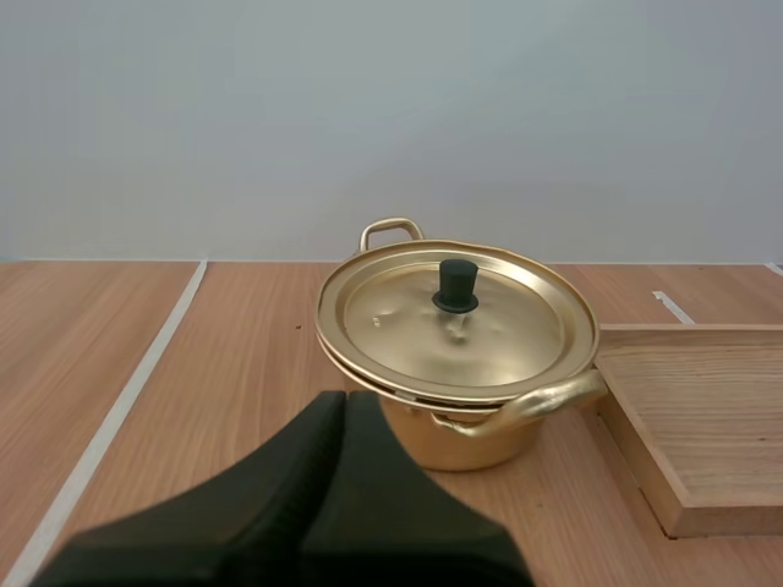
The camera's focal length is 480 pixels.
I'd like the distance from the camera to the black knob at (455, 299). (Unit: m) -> 0.278 m.
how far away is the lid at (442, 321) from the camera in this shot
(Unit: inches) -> 10.7 in.
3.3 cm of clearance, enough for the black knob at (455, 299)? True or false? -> True.
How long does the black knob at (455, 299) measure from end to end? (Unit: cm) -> 3.2 cm.
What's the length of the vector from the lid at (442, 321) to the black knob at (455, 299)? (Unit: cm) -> 1.6 cm.
